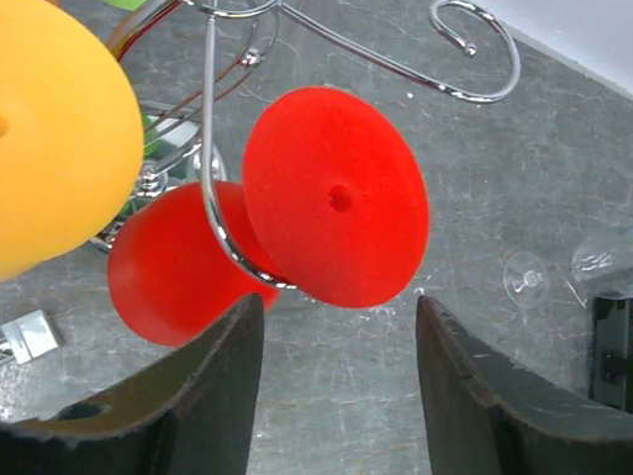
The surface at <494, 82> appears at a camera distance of 664mm.
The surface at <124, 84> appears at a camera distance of 160mm.
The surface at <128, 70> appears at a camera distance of 498mm.
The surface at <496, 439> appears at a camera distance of 69mm.
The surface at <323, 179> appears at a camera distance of 175mm.
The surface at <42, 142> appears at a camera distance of 147mm.
